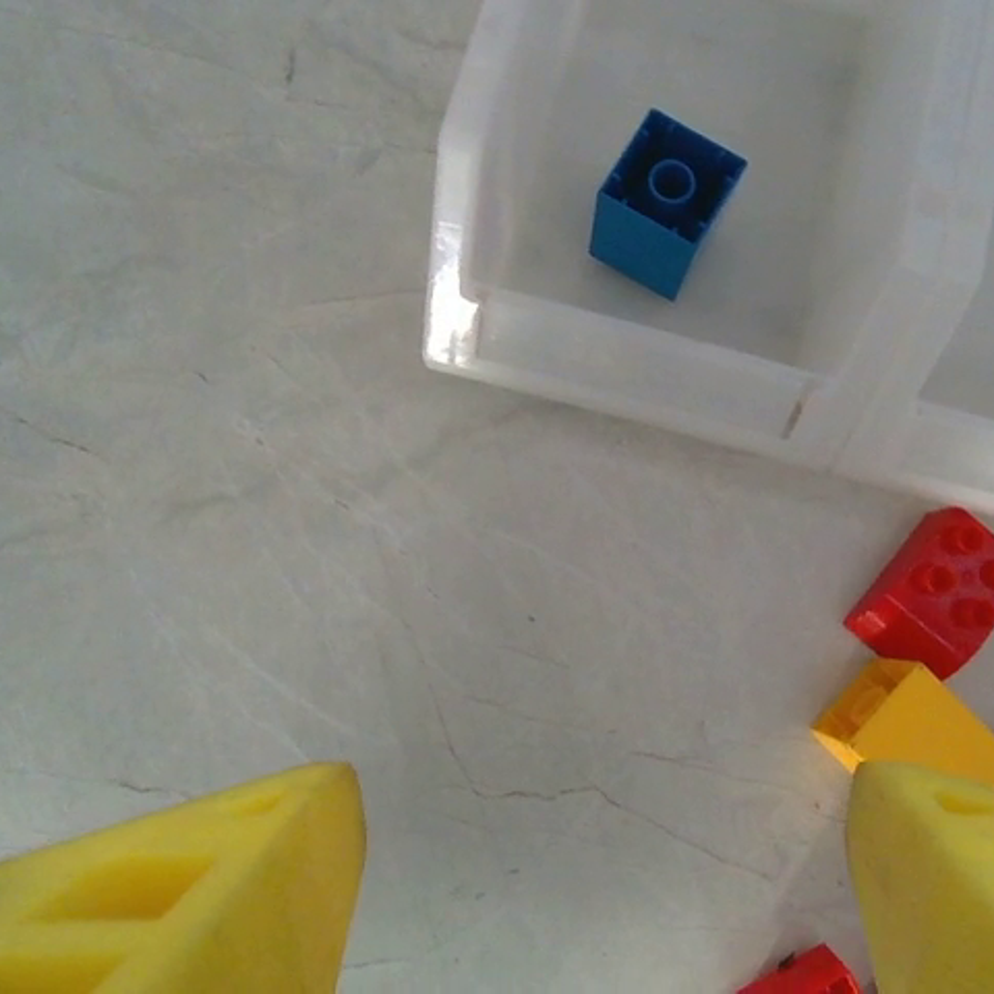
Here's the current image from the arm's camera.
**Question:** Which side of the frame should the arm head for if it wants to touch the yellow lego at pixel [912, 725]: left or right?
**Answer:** right

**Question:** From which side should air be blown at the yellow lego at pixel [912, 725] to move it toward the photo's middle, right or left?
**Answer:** right

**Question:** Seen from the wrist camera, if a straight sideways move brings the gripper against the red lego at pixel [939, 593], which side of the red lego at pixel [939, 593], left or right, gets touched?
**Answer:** left

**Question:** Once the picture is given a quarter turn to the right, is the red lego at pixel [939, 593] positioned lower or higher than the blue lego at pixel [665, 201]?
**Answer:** lower

